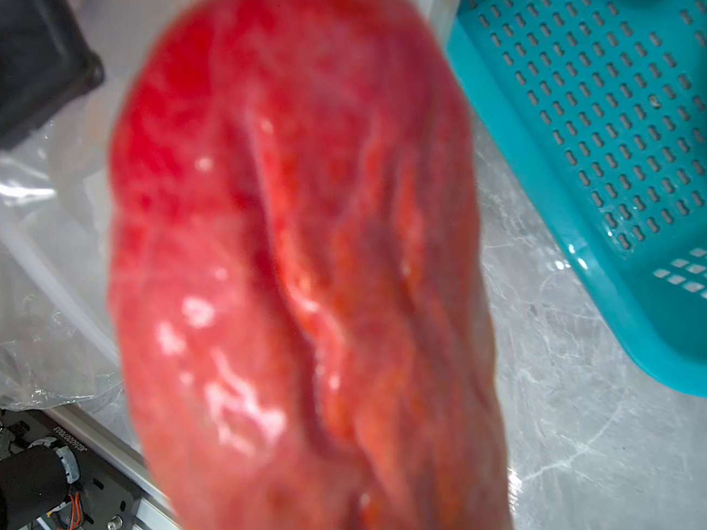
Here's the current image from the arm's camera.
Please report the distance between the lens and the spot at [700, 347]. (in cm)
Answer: 14.0 centimeters.
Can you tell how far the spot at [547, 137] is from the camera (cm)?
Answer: 23.8 centimeters.
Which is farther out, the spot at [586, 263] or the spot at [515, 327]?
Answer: The spot at [515, 327].
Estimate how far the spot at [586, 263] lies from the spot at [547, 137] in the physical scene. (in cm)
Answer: 12.7 centimeters.
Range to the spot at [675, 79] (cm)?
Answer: 21.4 centimeters.
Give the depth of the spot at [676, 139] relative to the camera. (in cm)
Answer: 21.4 centimeters.
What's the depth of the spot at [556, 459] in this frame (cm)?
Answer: 24.3 centimeters.
